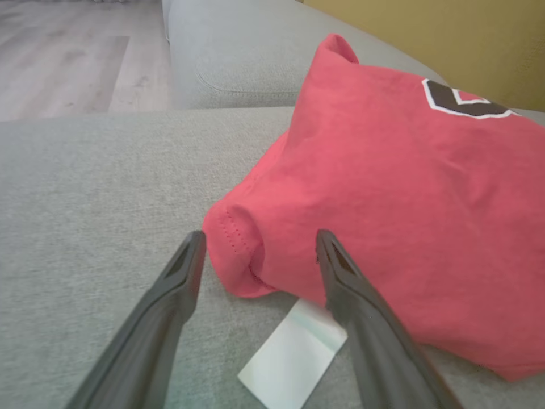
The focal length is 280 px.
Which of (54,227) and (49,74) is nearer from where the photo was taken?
(54,227)

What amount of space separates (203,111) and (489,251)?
0.261 metres

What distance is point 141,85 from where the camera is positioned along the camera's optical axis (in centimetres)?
122.5

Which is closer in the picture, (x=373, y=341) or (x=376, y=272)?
(x=373, y=341)

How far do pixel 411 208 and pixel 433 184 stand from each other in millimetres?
17

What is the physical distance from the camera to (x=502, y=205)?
13.9cm

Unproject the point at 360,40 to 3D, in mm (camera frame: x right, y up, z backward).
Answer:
(216, 403, -697)

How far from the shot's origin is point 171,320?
0.071m

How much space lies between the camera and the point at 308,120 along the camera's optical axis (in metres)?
0.158

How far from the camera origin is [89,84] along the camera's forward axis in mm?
1180

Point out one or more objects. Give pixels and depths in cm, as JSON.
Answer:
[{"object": "pale wood-plank floor", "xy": [9, 57], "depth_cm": 133.8}]

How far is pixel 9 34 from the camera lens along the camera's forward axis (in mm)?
1632

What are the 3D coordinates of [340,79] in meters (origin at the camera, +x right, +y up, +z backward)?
(0.041, 0.075, -0.171)

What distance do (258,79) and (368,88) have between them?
33.8 centimetres

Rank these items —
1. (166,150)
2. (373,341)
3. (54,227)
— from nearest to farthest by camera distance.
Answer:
(373,341) → (54,227) → (166,150)

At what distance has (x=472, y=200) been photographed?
5.47 inches

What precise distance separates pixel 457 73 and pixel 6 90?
5.159 ft

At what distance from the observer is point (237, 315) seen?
0.392 ft
